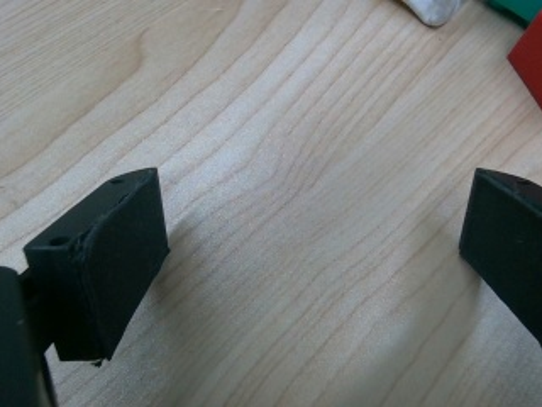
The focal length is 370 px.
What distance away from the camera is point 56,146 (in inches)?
4.56

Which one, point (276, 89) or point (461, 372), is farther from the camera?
point (276, 89)

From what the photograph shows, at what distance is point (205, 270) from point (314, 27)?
9.3 cm

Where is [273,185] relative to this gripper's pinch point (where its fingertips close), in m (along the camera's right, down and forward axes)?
(-0.010, -0.001, 0.001)

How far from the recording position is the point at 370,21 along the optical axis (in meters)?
0.13

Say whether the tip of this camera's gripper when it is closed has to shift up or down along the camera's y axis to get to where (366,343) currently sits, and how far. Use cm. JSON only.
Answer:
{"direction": "down", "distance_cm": 3.9}

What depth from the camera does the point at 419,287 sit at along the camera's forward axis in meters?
0.10

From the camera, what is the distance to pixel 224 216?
10.5 cm

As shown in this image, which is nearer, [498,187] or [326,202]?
[498,187]

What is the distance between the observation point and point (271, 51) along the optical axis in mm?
128

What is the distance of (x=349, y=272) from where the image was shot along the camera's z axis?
0.10 metres

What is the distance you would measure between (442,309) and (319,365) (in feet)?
0.12

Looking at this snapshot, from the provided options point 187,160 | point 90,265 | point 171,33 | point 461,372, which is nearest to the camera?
point 90,265

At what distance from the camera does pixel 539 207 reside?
0.06 metres

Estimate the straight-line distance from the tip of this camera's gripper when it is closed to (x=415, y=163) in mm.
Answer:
34

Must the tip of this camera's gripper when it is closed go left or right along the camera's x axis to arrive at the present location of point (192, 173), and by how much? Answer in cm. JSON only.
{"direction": "left", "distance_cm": 3.4}

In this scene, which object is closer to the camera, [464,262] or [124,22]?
[464,262]

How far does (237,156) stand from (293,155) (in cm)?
1.7

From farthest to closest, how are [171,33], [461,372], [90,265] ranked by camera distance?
1. [171,33]
2. [461,372]
3. [90,265]

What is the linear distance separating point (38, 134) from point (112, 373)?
0.08 meters

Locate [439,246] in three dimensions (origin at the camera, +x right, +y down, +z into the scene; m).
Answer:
(0.047, 0.012, 0.099)

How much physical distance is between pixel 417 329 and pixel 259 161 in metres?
0.06

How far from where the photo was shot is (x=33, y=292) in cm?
6.2

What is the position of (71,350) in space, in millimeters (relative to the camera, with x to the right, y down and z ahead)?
(-34, 25, 65)

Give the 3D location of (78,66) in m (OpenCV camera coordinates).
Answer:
(-0.065, -0.046, 0.128)

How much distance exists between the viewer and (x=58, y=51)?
13.1 cm

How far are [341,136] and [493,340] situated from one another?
6.9cm
